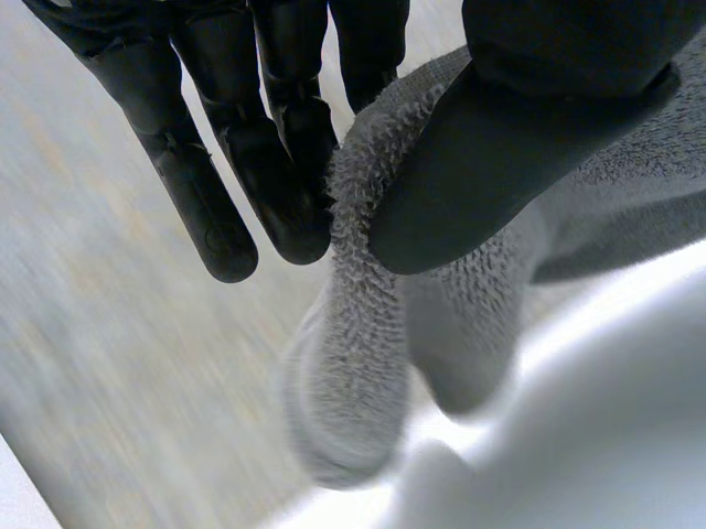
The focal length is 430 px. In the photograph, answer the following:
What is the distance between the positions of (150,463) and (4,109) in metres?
0.508

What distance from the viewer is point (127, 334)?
575 mm

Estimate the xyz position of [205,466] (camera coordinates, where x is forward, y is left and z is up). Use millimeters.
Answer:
(580, 200, -268)

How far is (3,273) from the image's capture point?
0.556 m

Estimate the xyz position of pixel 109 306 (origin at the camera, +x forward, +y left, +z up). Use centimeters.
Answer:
(57.4, 32.6, -5.2)

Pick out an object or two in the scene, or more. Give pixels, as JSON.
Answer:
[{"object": "cloth", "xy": [364, 332]}]

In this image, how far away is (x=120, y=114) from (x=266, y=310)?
336 mm

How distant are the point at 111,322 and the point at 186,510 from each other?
27.1 cm

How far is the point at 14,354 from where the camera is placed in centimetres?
55.1

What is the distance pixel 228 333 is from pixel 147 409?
0.144m

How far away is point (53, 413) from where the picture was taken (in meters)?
0.554

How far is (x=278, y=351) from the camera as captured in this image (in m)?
0.606

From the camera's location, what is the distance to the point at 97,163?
1.914ft

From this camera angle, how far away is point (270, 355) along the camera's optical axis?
0.604 m

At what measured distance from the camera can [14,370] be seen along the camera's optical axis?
550 millimetres
